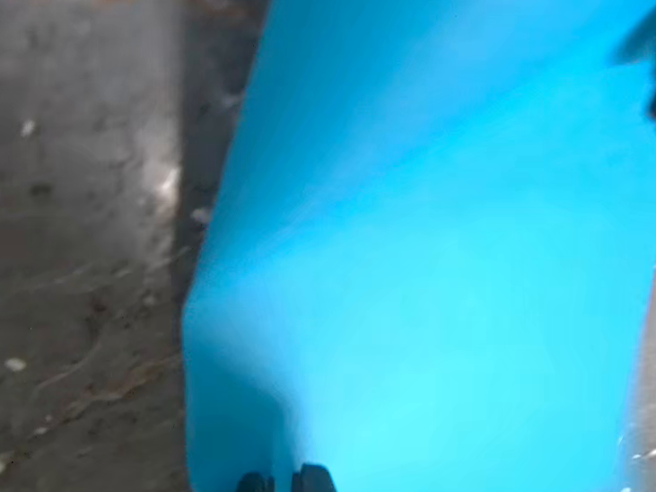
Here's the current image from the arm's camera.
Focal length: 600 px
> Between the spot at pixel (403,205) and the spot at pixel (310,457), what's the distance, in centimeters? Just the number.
4.6
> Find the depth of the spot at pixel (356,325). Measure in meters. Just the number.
0.097
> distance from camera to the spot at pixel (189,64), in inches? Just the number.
2.4
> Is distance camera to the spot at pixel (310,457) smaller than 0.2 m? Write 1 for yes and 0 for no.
1
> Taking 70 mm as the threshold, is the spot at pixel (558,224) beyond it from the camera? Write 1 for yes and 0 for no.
1
